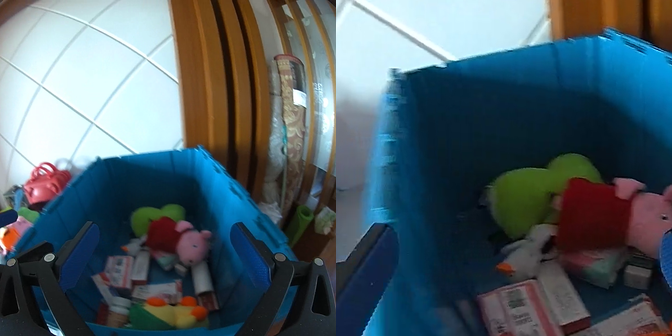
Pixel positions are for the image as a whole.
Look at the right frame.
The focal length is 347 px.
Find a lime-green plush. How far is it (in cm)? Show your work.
Location: (527, 196)
Edges: (492, 215), (593, 166)
Size in the image = sqrt((593 - 492)**2 + (215 - 166)**2) = 112 px
Physical size ~ 18.9 cm
Distance = focal length * physical size / size in the image = 347 * 18.9 / 112 = 58.6 cm
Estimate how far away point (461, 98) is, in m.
0.578
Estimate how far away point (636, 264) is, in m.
0.453
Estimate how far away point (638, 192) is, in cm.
46.2
